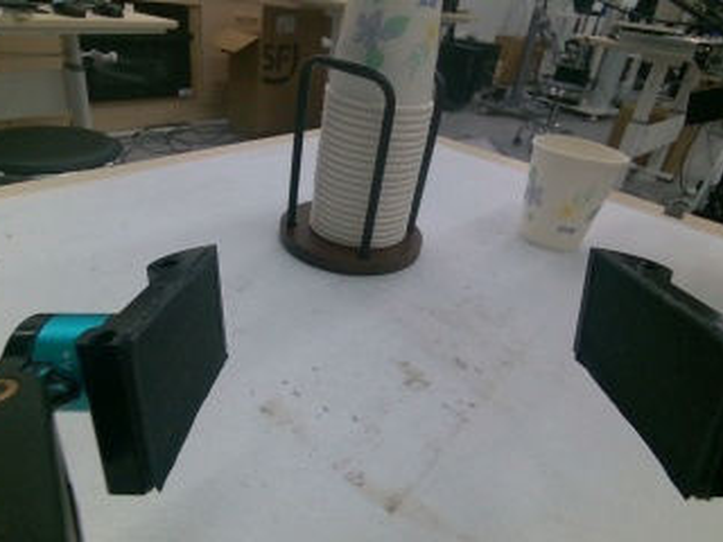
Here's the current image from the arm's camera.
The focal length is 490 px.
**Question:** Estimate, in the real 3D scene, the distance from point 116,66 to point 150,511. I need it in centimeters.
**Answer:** The distance is about 285.9 cm.

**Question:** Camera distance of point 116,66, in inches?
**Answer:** Around 98.7 in.

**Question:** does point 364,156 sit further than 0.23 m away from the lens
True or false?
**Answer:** true

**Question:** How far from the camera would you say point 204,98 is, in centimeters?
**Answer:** It's about 286.8 cm away.

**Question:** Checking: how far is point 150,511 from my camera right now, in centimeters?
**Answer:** Around 17.4 cm.

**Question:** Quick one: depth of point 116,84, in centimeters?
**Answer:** I'd estimate 254.4 cm.

